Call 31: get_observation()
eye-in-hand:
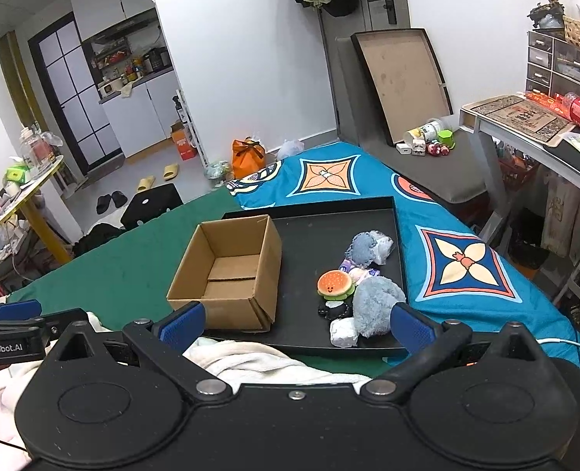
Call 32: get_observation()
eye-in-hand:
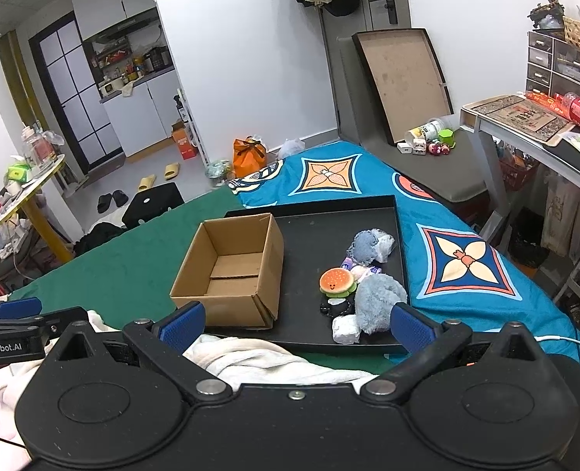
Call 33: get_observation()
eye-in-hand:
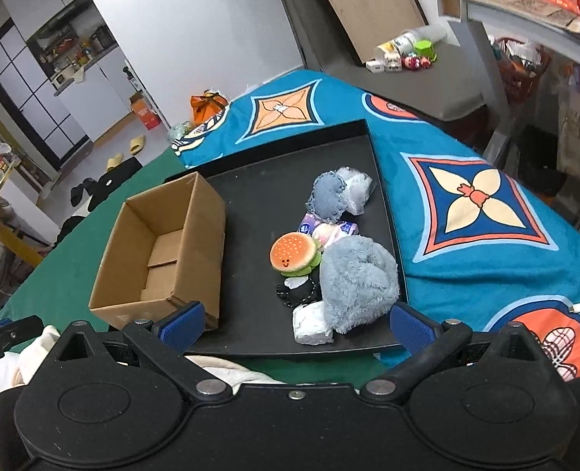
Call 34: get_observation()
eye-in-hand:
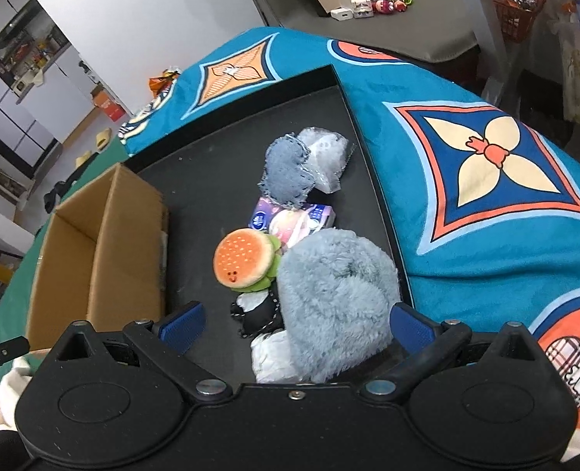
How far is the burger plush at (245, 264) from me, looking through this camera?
21.5 cm.
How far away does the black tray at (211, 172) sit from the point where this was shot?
34.6 cm.
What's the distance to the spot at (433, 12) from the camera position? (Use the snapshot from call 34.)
42.1 cm.
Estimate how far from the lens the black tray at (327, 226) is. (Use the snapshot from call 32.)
62.7 cm.
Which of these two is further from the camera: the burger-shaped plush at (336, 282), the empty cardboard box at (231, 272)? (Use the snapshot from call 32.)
The empty cardboard box.
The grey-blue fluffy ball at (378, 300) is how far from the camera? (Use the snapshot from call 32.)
38.1 cm.
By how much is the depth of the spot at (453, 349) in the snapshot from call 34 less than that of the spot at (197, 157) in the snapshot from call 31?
211.9 cm.
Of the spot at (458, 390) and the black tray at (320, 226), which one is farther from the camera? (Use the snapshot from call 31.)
The black tray at (320, 226).
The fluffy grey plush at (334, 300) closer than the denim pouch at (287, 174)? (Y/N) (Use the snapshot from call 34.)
Y.
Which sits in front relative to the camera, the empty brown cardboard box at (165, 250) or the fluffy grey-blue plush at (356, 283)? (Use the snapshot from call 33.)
The fluffy grey-blue plush.
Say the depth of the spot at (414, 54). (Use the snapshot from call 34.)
35.0 cm.
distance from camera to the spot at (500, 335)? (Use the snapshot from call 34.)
7.0 cm.
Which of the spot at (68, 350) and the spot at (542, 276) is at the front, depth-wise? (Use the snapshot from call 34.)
The spot at (68, 350).
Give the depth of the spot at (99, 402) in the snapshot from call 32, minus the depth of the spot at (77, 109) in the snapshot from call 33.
-187.9 cm.
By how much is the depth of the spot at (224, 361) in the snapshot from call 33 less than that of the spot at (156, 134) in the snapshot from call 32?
224.7 cm.
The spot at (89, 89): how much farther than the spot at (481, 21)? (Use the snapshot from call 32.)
171.4 cm.
